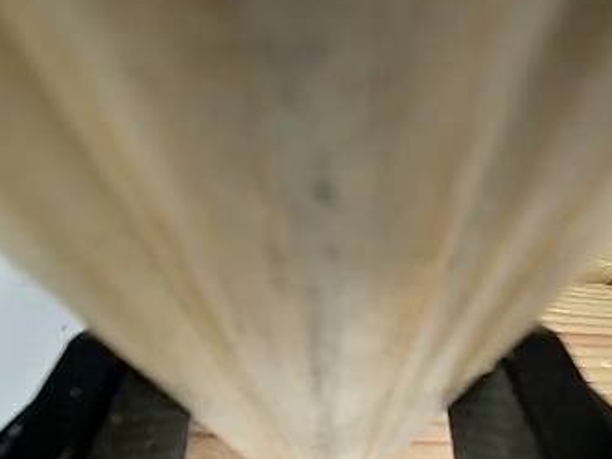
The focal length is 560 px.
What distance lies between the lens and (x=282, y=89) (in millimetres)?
41

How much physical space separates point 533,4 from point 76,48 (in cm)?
3.3

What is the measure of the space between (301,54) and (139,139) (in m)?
0.015

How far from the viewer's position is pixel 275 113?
0.042m

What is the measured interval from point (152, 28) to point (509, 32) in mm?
25

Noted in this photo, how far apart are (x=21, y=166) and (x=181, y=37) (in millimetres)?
19

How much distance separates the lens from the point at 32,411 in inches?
2.62

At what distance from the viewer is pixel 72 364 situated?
72 millimetres

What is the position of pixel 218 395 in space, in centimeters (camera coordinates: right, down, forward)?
(-1.1, 2.1, 6.9)

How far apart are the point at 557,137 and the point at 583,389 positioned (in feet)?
0.108

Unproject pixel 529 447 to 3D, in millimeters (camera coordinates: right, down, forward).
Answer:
(24, 24, 58)

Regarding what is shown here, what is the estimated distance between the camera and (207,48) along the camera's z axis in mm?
41

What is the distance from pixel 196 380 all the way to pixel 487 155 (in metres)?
0.044

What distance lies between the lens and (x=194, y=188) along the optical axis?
0.047m

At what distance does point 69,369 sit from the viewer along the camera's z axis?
2.80 inches

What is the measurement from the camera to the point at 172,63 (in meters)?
0.042

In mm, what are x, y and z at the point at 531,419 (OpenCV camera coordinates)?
(25, 21, 58)

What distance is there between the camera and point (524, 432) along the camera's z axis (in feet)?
0.194

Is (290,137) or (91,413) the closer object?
(290,137)

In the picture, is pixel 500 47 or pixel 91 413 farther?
pixel 91 413
